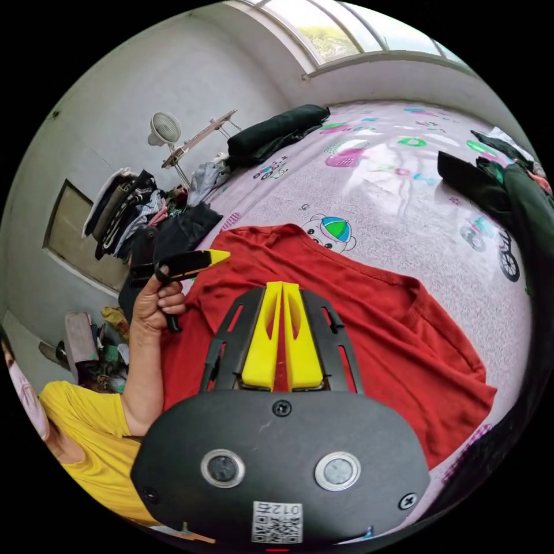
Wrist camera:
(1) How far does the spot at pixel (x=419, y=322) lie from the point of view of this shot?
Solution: 0.143 m
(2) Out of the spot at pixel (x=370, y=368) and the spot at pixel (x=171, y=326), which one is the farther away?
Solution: the spot at pixel (x=171, y=326)
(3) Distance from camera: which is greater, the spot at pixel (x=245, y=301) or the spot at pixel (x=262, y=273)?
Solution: the spot at pixel (x=262, y=273)
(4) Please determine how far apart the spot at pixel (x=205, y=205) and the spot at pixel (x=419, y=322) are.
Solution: 0.779 m
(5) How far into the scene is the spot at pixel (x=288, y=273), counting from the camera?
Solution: 0.279 m
